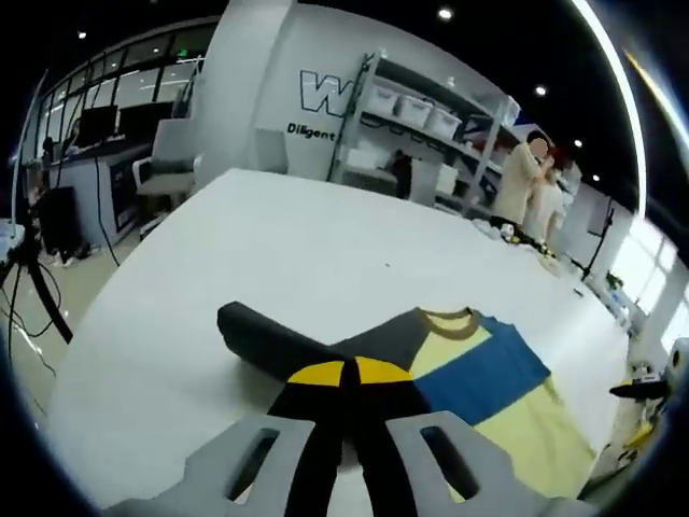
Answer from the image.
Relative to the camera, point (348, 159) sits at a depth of 1.88 m.
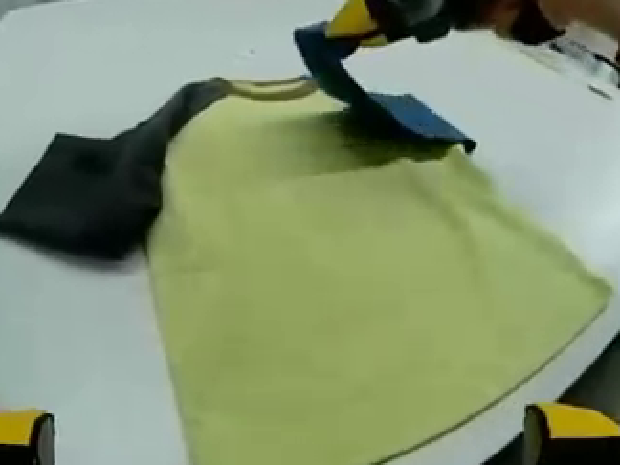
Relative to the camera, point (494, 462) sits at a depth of 0.19 m.
